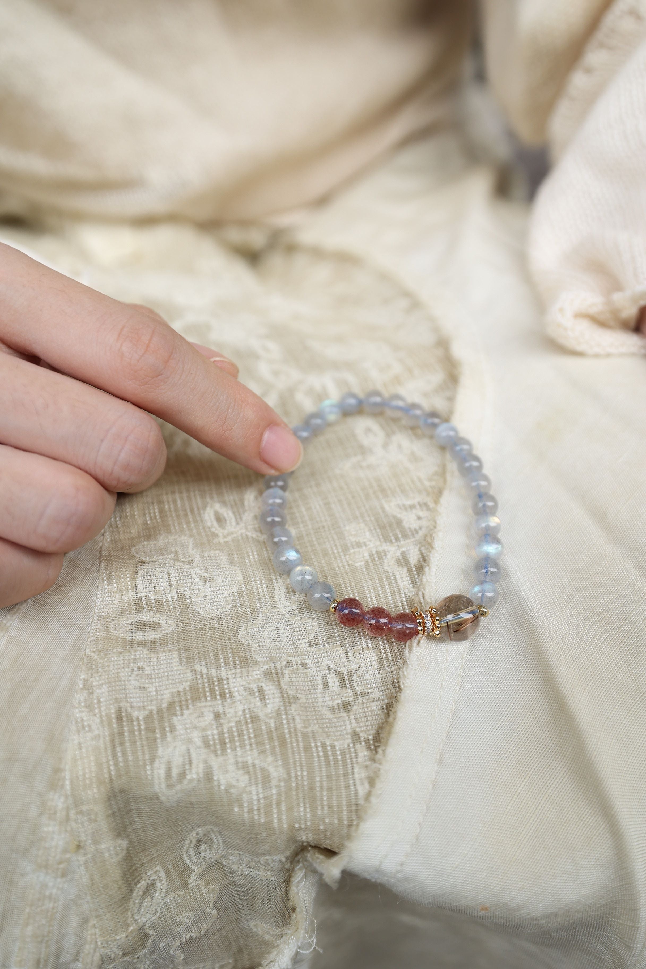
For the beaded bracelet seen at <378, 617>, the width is 66 millimetres.
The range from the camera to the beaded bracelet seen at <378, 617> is 177 millimetres.
